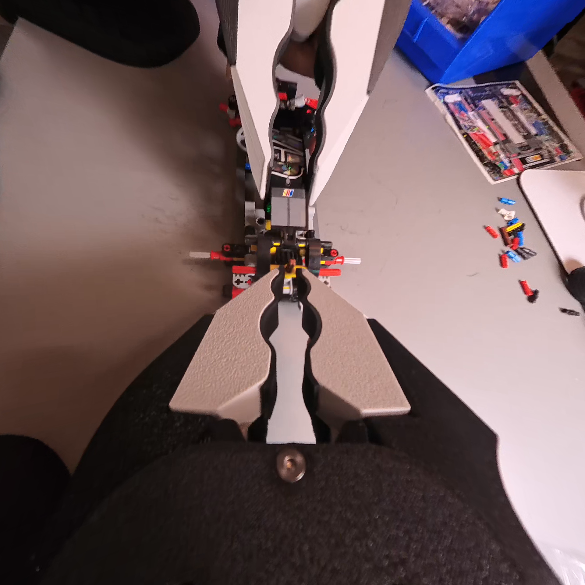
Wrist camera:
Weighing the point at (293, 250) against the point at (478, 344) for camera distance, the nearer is the point at (293, 250).
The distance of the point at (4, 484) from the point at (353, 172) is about 0.34 m.
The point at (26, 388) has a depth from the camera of 0.15 m.
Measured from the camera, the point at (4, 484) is 0.12 m away.
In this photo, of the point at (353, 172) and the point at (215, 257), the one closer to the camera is the point at (215, 257).
